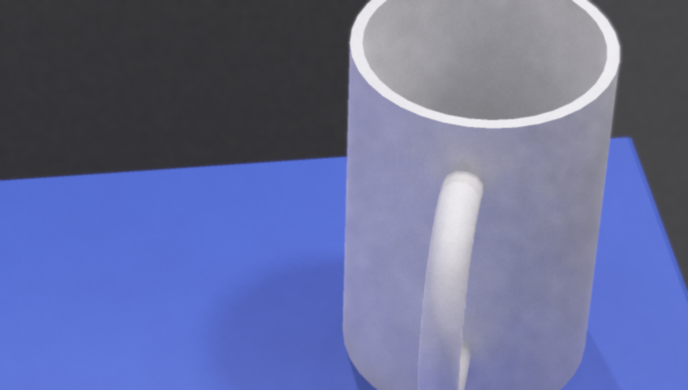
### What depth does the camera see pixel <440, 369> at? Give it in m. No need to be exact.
0.53 meters.

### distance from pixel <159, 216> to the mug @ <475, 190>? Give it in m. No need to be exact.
0.15 meters.

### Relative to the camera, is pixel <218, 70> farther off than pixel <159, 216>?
Yes.

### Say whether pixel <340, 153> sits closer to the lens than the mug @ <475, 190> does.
No.

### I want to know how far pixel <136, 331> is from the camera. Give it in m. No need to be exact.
0.62 meters.

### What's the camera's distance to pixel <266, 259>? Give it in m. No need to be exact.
0.64 meters.

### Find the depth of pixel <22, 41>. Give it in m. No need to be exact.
0.88 meters.

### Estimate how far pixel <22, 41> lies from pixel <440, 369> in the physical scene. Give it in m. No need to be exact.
0.39 meters.

